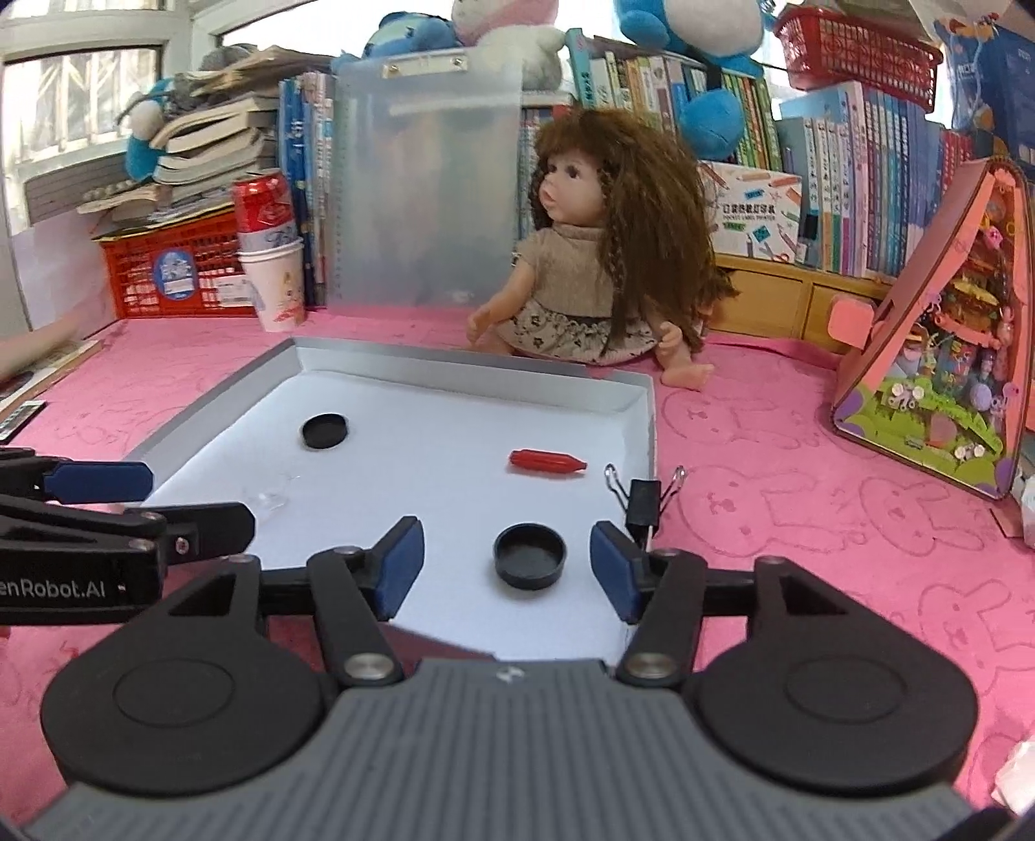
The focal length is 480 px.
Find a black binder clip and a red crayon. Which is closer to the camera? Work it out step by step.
Black binder clip: at (645, 501), depth ≈ 21.3 cm
Red crayon: at (530, 459), depth ≈ 28.1 cm
Comparison: 21.3 < 28.1
Answer: black binder clip
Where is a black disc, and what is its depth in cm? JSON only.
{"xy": [325, 430], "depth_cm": 30.7}
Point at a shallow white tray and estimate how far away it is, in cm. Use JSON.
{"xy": [436, 422], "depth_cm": 32.9}
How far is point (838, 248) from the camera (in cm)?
41.2
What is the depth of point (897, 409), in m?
0.28
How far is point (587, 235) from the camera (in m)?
0.38
